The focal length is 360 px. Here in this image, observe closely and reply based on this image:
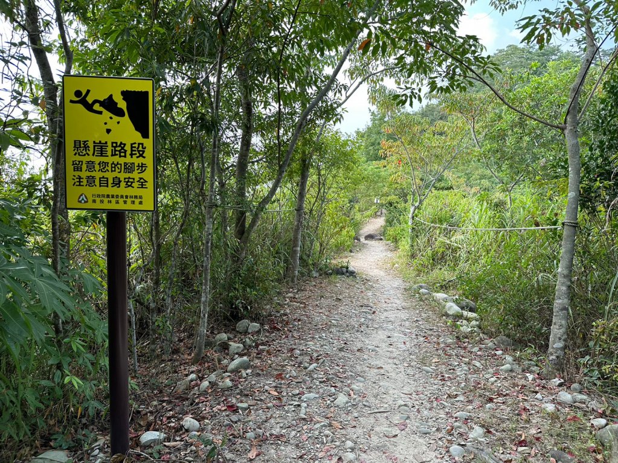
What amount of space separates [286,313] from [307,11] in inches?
140

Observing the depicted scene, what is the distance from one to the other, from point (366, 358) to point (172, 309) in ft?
6.77

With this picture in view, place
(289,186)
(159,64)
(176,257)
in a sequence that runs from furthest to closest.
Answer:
(289,186), (176,257), (159,64)

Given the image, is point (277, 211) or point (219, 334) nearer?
point (219, 334)

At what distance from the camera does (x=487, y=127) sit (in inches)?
287

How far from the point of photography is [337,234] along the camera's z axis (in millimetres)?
8140

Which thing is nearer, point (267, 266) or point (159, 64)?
point (159, 64)

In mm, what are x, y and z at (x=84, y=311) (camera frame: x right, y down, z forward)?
(-1391, 495, 2263)

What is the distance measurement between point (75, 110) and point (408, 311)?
4987mm

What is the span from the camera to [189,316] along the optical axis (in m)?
3.88

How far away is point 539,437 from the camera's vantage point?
240 centimetres

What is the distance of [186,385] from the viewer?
3045mm

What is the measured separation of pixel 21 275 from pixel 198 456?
58.5 inches

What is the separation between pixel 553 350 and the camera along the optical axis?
10.5ft

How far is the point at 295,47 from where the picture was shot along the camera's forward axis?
413cm

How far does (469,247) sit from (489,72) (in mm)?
4124

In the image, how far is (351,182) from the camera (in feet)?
28.5

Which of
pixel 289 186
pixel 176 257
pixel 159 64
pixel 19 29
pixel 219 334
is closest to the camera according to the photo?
pixel 19 29

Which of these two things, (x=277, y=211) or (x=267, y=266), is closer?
(x=267, y=266)

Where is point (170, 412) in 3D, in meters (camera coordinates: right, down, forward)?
(-1.03, 1.34, 2.69)

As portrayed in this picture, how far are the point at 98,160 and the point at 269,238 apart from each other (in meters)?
4.32

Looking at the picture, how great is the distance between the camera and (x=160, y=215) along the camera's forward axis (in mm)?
3284

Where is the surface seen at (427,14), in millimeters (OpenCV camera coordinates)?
(1047, -1917, 3222)
